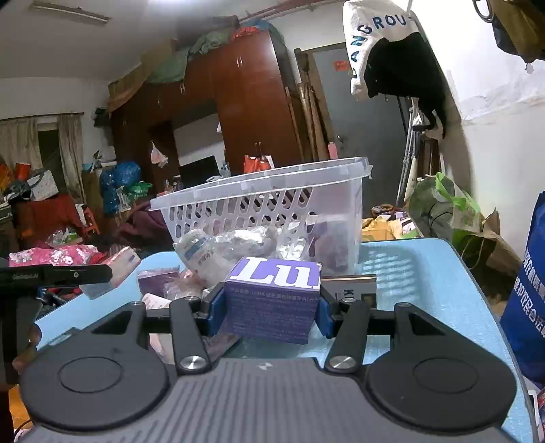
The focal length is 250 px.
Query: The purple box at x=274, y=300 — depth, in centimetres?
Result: Approximately 11.7 cm
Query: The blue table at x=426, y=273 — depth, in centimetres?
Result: Approximately 24.3 cm
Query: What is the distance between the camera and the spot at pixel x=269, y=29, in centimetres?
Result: Approximately 203.8 cm
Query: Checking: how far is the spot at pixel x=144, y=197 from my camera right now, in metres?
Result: Approximately 2.965 m
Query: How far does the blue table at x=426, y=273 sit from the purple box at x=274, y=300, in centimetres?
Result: Approximately 21.4 cm
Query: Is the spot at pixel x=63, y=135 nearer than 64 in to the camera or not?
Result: No
